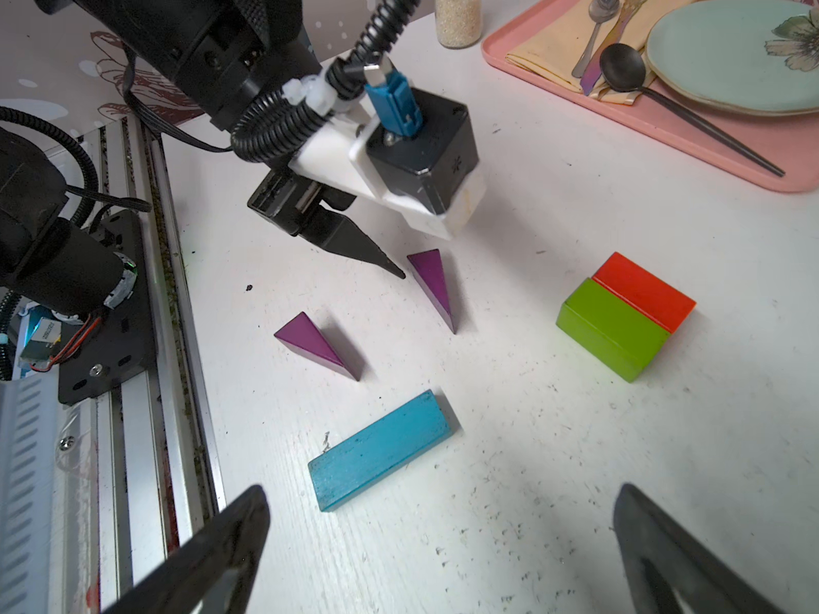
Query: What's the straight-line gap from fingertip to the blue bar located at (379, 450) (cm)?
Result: 13.5
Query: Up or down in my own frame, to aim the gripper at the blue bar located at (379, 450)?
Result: down
